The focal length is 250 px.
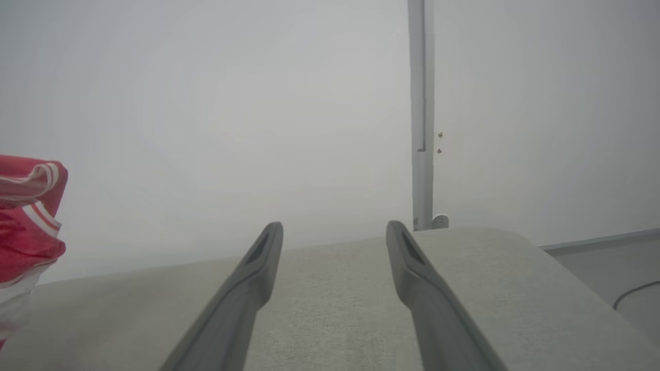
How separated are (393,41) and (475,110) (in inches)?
10.38

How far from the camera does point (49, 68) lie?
48.0 cm

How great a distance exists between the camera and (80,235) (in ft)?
2.019

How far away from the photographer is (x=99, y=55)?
48.0cm

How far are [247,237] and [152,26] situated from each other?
478 millimetres

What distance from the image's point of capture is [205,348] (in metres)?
0.061

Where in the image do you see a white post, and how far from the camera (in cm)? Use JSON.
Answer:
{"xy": [423, 114], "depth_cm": 59.4}

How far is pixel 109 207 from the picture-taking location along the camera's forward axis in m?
0.591

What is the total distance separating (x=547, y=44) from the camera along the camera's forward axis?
0.554 m

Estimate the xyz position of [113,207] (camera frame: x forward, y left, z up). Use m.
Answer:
(0.592, 0.510, -0.054)

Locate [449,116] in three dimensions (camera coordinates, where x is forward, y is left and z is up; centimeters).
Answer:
(60.0, -28.4, 16.2)

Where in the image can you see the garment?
[28,221]

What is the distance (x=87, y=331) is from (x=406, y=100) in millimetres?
661

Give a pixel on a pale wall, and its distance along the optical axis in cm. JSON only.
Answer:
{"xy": [258, 102], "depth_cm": 52.5}

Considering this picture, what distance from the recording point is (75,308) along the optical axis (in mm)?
406

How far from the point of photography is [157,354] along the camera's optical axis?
0.296 m

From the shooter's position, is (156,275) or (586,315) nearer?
(586,315)

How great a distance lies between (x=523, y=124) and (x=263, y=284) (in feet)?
2.452

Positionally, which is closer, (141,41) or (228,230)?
(141,41)

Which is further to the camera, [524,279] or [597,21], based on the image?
[597,21]
